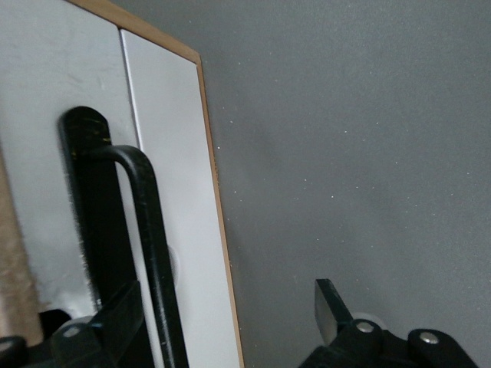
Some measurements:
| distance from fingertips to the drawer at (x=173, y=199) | 8.7 cm |
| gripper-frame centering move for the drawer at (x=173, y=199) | 4.4 cm to the left / 4.8 cm up |
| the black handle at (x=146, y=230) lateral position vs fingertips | 3.8 cm to the left |
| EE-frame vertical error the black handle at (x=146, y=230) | 4.3 cm up |
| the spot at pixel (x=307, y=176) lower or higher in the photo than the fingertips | higher |
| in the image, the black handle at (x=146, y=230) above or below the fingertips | above |
